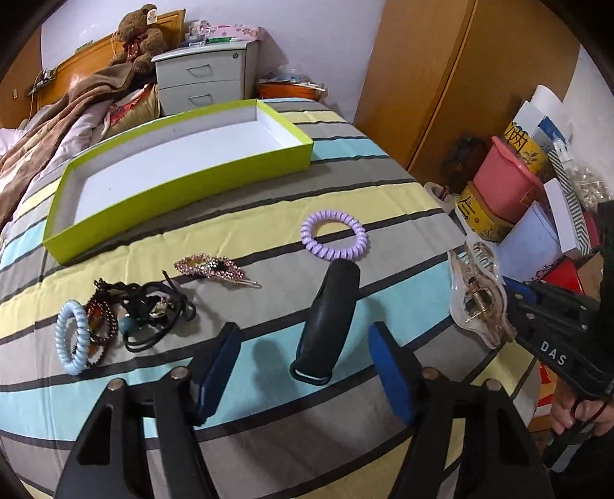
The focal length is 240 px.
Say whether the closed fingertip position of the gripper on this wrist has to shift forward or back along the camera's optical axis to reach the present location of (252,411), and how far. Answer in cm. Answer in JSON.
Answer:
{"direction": "back", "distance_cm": 1.8}

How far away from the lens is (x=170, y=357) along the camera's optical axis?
0.120 m

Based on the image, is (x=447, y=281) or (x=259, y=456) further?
(x=447, y=281)

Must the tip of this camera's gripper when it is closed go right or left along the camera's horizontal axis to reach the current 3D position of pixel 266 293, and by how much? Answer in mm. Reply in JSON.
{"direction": "left", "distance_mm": 25}

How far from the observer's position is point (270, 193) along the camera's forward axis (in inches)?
8.14

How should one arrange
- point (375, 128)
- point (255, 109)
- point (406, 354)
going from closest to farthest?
point (406, 354) < point (255, 109) < point (375, 128)

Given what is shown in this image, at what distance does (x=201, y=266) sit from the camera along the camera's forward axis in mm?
148

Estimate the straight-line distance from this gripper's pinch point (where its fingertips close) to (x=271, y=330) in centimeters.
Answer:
2.3

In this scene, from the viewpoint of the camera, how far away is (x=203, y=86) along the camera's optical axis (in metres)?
0.693

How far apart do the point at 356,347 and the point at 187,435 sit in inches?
4.58

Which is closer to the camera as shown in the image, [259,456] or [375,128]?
[259,456]

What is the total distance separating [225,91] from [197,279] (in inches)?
37.63

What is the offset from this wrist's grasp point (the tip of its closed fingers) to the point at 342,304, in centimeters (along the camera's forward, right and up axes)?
(-3.1, 1.7, 1.8)

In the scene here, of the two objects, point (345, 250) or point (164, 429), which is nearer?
point (164, 429)

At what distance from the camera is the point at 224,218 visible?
18.4 cm

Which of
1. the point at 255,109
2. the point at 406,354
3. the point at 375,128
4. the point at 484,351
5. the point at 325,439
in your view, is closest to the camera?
the point at 406,354

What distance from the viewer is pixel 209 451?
0.094m

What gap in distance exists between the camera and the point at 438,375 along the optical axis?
70 millimetres

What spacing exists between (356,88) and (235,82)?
30.90 inches

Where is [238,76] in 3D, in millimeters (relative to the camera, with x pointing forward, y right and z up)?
(684, -256, 740)

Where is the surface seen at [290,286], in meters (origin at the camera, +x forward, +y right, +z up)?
(0.160, -0.009, -0.015)

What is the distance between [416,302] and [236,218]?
158 mm

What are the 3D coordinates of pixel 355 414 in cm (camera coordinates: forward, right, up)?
(11.8, 3.1, -8.9)

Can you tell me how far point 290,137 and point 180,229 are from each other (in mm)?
157

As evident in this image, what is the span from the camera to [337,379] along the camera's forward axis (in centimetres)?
12.9

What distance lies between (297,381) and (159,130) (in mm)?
316

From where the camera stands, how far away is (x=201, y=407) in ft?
0.200
